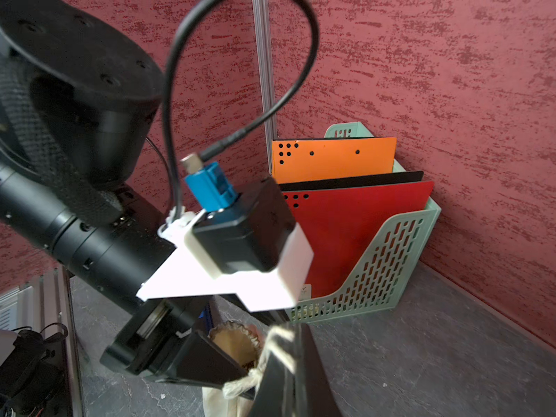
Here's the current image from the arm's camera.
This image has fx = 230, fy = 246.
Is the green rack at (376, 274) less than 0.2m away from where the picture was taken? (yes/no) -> no
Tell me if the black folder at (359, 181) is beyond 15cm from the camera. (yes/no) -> yes
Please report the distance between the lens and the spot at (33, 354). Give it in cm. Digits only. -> 41.3
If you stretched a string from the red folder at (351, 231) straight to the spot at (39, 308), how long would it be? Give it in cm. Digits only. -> 73.9
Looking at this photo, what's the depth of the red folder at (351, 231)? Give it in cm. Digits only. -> 37.1
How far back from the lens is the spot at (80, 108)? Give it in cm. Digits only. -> 10.2
